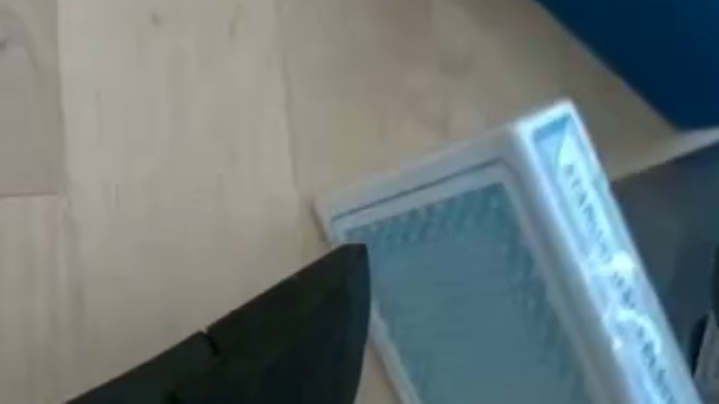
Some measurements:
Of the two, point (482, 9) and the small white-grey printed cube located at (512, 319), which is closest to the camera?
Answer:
The small white-grey printed cube located at (512, 319)
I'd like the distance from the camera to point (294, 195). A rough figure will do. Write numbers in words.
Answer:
Sixteen centimetres
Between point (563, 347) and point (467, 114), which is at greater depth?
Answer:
Point (467, 114)
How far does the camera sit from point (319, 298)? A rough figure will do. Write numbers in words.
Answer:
Nine centimetres
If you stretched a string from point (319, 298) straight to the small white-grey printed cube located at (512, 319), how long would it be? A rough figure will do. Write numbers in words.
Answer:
Five centimetres
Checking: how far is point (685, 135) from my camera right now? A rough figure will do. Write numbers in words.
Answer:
Twenty-four centimetres
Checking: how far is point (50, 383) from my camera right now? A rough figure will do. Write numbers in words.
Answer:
Thirteen centimetres
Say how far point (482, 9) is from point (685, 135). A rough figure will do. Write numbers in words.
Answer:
Ten centimetres
